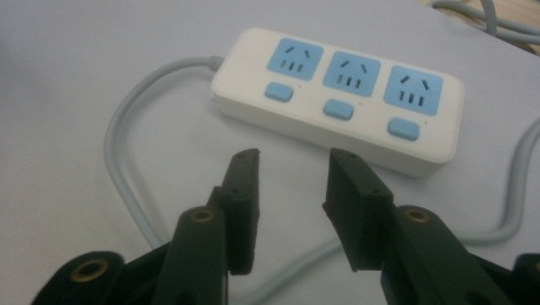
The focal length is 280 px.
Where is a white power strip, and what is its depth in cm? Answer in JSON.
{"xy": [369, 104], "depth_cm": 18.3}
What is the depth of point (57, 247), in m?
0.185
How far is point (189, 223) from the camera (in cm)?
6.8
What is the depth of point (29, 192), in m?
0.204
